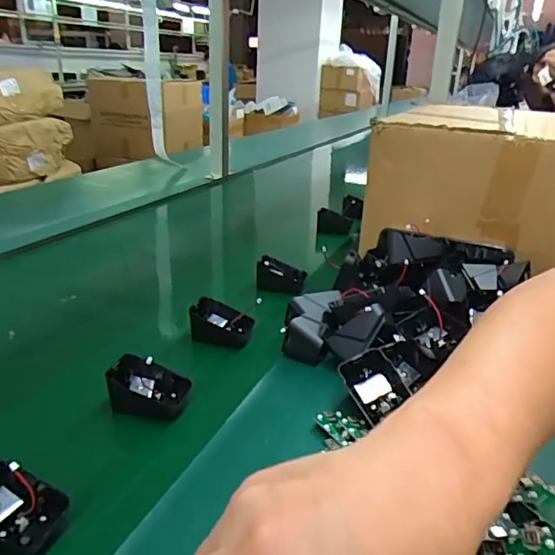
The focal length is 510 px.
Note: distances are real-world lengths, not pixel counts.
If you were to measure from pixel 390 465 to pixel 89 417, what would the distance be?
1.152 ft

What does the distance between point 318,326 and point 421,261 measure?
16.2 cm

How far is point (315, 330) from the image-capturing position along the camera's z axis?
515 millimetres

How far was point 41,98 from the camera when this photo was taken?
197.7cm

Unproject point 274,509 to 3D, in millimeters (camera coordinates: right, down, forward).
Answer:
(-1, 74, 162)

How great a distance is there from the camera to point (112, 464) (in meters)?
0.412

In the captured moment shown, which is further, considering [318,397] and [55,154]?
[55,154]

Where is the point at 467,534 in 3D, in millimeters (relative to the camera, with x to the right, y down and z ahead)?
(64, 87, 172)

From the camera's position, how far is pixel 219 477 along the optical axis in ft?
1.207

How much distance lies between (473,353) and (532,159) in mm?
445

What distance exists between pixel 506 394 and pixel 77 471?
33.3 cm

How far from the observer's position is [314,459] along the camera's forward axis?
0.193 m

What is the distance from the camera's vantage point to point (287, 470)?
18.6 centimetres

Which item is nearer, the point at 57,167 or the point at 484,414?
the point at 484,414

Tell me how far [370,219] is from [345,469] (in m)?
0.522

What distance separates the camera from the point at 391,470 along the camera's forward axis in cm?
17.9

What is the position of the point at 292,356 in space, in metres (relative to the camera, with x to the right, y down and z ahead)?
(0.015, 0.081, 0.523)

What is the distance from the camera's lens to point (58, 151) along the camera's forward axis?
2126 mm

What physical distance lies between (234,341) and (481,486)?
15.30 inches

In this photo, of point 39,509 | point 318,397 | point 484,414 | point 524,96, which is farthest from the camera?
point 524,96

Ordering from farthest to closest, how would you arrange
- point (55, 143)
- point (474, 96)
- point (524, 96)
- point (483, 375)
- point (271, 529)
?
point (55, 143), point (524, 96), point (474, 96), point (483, 375), point (271, 529)

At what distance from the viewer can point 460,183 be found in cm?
63.5

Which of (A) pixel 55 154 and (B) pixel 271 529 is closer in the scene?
(B) pixel 271 529
